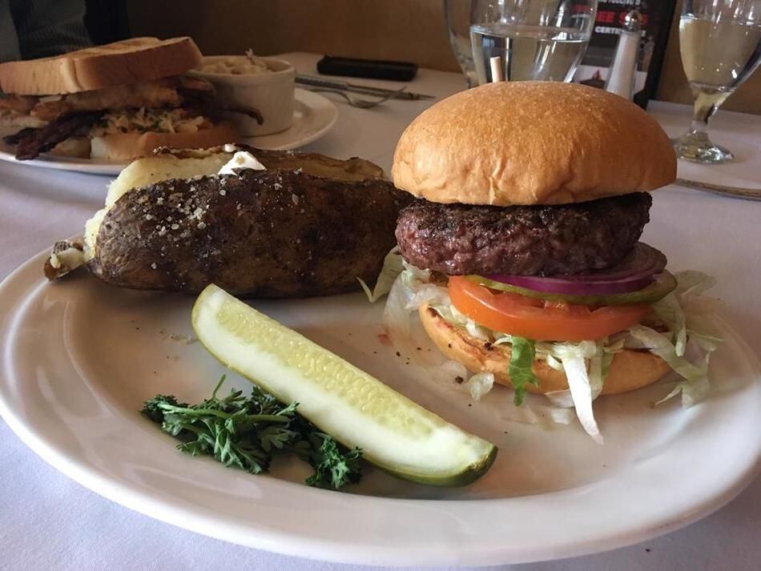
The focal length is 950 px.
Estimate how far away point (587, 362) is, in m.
0.353
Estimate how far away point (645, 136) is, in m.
0.356
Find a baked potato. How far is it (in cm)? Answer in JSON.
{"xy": [245, 226], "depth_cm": 39.4}
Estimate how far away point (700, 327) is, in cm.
37.5
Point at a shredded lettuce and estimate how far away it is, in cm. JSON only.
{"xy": [572, 357], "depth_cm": 35.4}
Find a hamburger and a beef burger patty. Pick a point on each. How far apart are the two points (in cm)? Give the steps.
Hamburger: pixel (540, 242), depth ≈ 34.7 cm
Beef burger patty: pixel (521, 235), depth ≈ 34.9 cm
Offset in the image plane ≈ 0.7 cm
Depth offset = 34.9 - 34.7 = 0.2 cm
Distance = sqrt(offset in the image plane^2 + depth offset^2) = sqrt(0.7^2 + 0.2^2) = 0.7 cm
